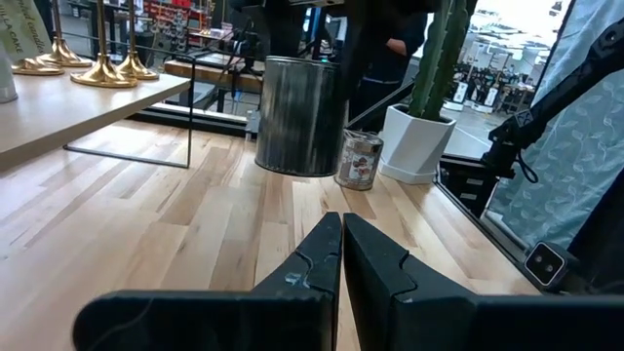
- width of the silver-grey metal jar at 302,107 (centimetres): 6.8
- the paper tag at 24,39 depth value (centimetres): 24.7
